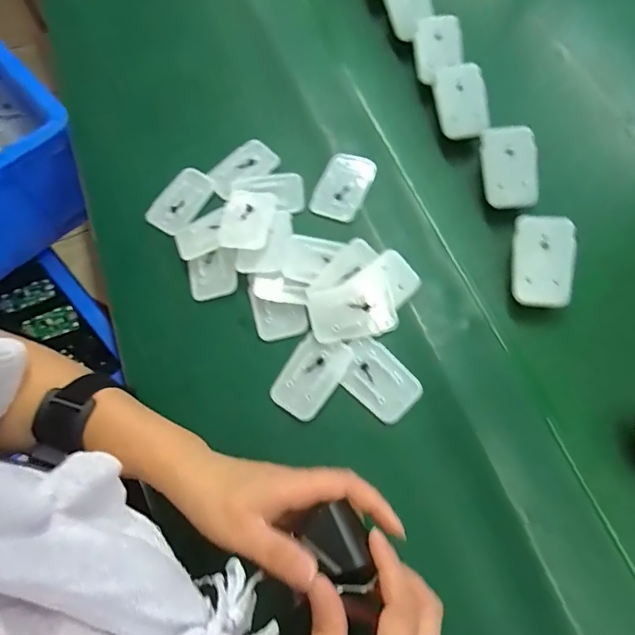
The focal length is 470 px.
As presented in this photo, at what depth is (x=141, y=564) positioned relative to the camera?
0.21 metres

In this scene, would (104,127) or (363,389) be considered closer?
(363,389)

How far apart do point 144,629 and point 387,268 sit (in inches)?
11.49

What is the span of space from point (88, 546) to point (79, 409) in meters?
0.14

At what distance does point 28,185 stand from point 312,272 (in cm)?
35.2

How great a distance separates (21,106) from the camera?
64.5 cm

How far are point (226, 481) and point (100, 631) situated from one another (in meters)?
0.11

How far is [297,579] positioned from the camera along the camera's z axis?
0.836 feet

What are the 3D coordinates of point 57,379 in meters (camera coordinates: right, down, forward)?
(-0.187, 0.045, 0.338)

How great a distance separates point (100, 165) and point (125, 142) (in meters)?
0.12

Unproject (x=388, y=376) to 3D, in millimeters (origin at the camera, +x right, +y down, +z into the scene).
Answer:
(56, 47, 371)

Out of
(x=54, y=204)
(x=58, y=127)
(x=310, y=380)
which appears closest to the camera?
(x=310, y=380)

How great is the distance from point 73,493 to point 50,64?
4.453 feet

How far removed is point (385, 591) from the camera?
261 mm

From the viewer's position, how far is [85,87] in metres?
1.29

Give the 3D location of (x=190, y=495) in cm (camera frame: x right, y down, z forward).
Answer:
(-8.0, 11.3, 29.7)

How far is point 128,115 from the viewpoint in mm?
1397

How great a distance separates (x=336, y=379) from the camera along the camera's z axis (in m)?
0.37

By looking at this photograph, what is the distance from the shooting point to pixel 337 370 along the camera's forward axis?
0.38 meters

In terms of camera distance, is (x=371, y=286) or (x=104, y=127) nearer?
(x=371, y=286)

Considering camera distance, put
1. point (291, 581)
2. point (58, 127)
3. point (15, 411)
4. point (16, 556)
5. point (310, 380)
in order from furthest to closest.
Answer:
point (58, 127), point (310, 380), point (15, 411), point (291, 581), point (16, 556)

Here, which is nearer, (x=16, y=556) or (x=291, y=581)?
(x=16, y=556)

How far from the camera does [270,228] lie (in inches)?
16.41
